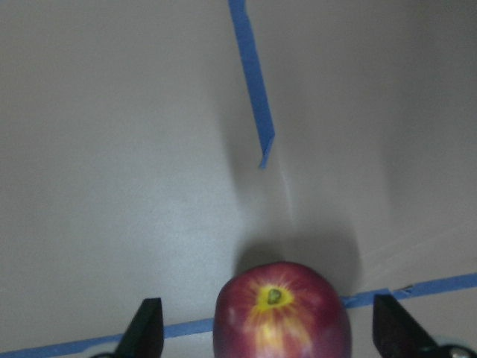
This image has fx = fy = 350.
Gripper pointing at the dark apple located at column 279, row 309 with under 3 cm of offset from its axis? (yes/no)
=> Yes
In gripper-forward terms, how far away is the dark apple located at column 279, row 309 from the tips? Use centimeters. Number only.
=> 1.9
